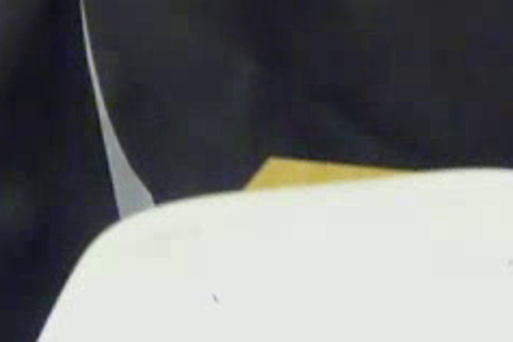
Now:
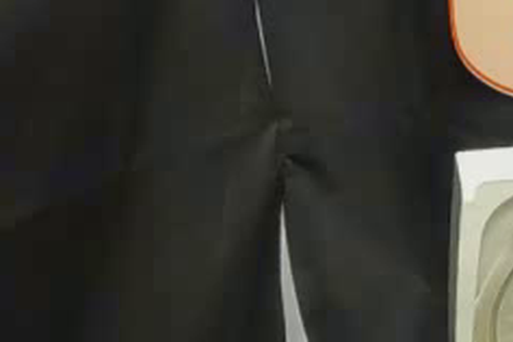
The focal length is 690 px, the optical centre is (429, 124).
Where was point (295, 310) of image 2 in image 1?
[101, 97]
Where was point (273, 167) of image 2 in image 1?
out of view
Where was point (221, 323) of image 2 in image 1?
out of view
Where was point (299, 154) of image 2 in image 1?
out of view
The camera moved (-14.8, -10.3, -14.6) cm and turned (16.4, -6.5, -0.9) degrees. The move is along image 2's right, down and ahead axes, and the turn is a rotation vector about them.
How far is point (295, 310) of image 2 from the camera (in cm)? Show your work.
Same point in image 1: (101, 97)
Lens distortion: too large to triangulate
Depth ~ 110.9 cm
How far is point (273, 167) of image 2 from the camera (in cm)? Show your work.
Same point in image 1: out of view, so can't triangulate
Depth ~ 105.0 cm
